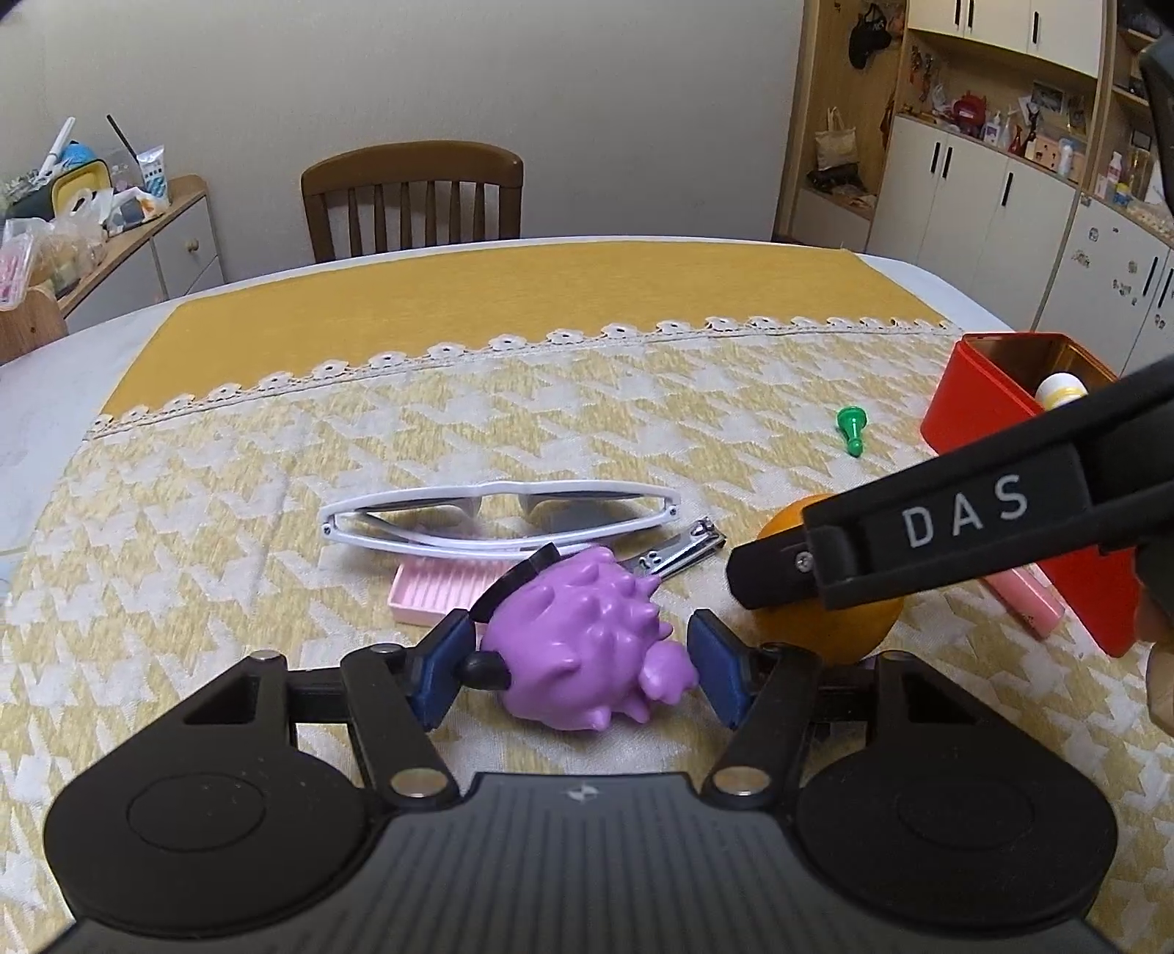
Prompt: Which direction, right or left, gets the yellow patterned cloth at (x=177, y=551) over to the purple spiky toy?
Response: right

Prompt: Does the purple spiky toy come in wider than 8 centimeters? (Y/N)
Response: N

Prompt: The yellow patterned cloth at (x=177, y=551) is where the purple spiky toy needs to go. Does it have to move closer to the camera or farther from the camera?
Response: farther

